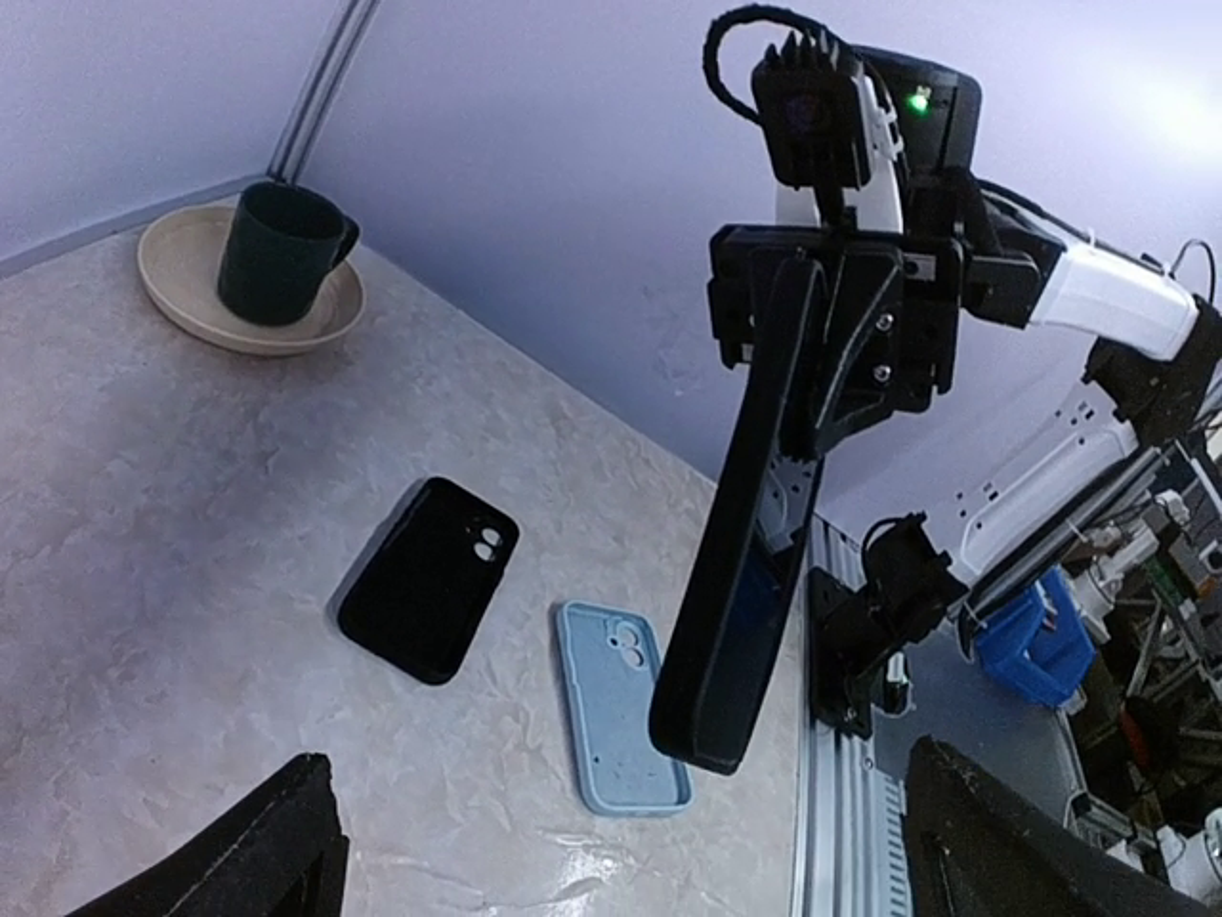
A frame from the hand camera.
- How wide is the black phone case @ (413, 610), so I know how far to open the claw in cm? A rough figure will do.
= 7
- What's the distance from my viewpoint to the black phone case @ (413, 610) in cm? A rough figure will do.
= 38
